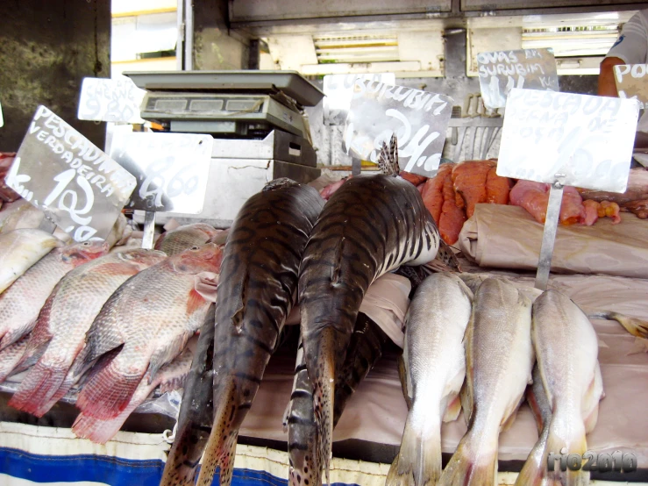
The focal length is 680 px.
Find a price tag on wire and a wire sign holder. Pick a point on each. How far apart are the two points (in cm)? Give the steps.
Price tag on wire: at (68, 177), depth ≈ 100.3 cm
Wire sign holder: at (566, 149), depth ≈ 92.8 cm
Difference in the image plane ≈ 70.8 cm
Depth difference = 100.3 - 92.8 = 7.5 cm
Total distance = √(difference in the image plane² + depth difference²) = √(70.8² + 7.5²) = 71.2 cm
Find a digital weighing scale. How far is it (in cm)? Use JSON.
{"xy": [237, 130], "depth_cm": 140.0}
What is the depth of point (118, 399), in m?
0.756
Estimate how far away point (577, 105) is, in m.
0.919
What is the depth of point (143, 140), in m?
1.046
